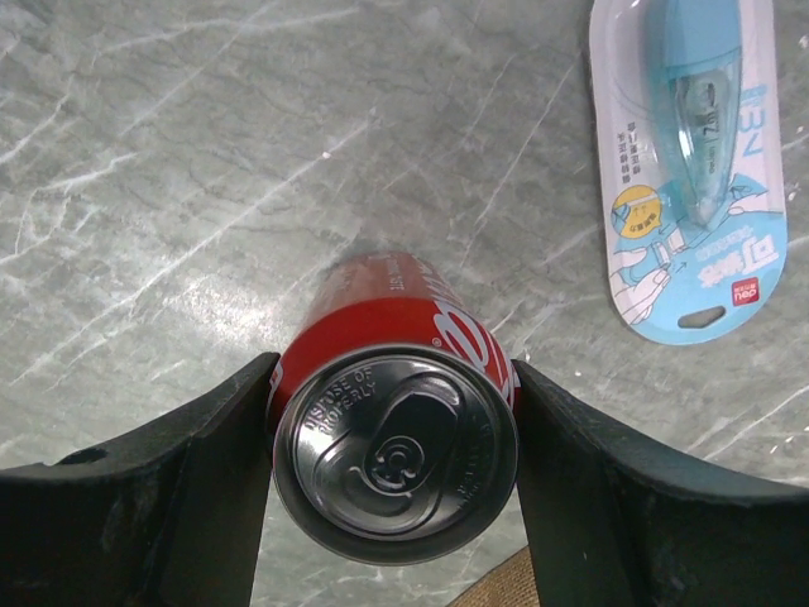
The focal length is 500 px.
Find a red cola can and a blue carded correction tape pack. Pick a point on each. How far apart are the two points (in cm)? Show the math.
Red cola can: pixel (395, 388), depth ≈ 10.1 cm
Blue carded correction tape pack: pixel (684, 68), depth ≈ 18.3 cm
Gap across the image ≈ 15.0 cm
Depth gap = 18.3 - 10.1 = 8.2 cm
Total distance = √(gap across the image² + depth gap²) = √(15.0² + 8.2²) = 17.1 cm
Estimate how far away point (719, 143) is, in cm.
18.6
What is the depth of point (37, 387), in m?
0.223
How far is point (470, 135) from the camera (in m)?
0.198
